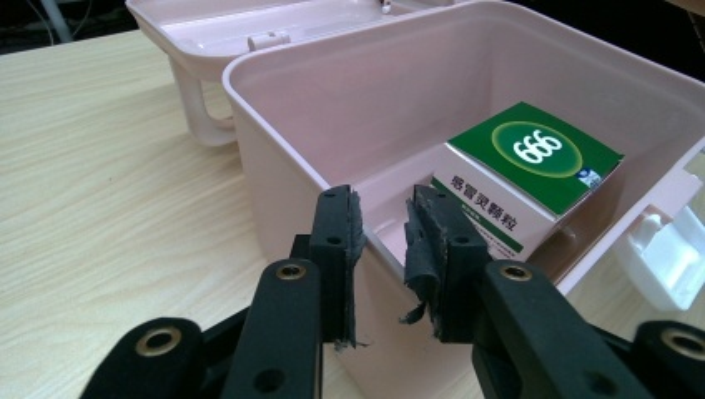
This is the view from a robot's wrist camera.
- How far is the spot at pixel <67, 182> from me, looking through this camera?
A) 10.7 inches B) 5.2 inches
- A)
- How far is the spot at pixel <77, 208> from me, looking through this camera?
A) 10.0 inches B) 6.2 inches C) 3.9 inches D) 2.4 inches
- A)
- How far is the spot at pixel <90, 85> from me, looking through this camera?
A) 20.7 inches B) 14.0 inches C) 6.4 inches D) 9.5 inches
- B)
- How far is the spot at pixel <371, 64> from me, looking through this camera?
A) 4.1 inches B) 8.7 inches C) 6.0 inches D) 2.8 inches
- B)
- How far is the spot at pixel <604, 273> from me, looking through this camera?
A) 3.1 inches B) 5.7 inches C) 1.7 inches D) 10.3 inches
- D)
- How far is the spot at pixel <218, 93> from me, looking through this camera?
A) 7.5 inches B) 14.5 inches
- B)
